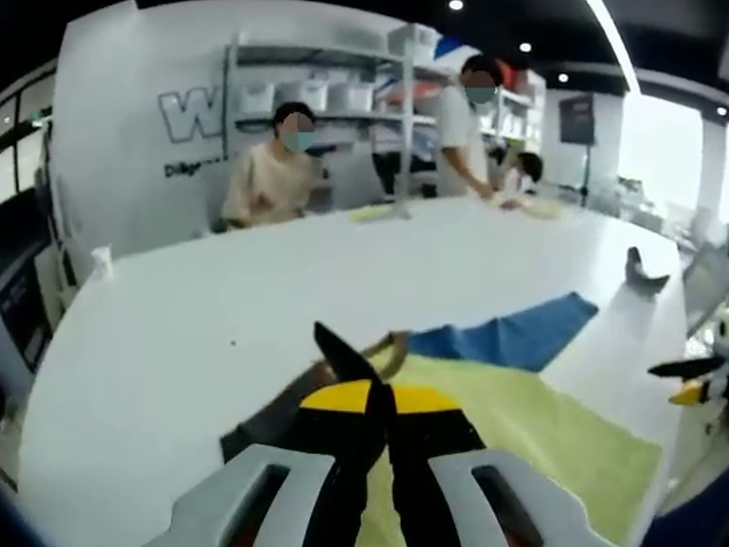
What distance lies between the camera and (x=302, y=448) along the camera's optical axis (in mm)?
65

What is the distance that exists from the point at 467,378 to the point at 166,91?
273.4 centimetres

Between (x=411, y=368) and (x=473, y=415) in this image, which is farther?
(x=411, y=368)

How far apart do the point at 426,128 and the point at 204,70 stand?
8.225 feet

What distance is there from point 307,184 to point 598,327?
144.4 cm

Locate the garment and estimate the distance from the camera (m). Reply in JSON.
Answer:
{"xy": [508, 396], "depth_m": 0.311}

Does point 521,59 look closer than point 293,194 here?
No

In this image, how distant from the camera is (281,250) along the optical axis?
767 mm

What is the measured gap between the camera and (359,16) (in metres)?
2.121

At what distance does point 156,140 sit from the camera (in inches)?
67.63

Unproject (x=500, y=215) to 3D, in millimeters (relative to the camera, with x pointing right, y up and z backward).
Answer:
(585, 247, -1115)

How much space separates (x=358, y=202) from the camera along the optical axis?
1.813 meters

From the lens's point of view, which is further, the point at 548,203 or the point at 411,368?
the point at 548,203

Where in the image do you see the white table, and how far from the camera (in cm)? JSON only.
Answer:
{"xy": [214, 310], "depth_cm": 50.0}

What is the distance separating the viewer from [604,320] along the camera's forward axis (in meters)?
0.427

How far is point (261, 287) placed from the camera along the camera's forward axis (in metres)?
0.581

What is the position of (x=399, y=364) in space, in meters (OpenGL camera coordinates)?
(0.048, -0.128, -0.382)

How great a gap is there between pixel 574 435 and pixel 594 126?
1.851m

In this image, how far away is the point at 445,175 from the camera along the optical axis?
1.510 meters
